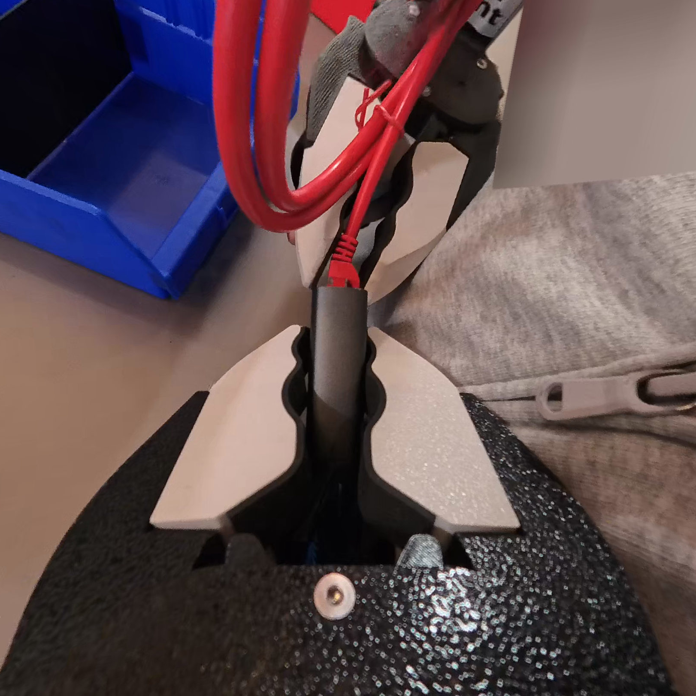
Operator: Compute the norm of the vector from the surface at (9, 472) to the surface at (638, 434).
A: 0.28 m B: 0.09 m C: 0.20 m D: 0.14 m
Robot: A
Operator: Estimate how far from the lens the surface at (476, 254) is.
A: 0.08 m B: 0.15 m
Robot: B
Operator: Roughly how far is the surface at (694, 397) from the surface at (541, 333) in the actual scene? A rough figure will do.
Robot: 0.04 m
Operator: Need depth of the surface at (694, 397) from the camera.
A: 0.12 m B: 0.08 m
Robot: B
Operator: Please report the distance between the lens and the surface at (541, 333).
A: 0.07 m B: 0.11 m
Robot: B
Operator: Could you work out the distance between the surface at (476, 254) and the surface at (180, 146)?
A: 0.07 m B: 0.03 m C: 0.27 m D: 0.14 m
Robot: C
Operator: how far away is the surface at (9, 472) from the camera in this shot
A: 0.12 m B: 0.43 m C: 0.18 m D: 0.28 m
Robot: C
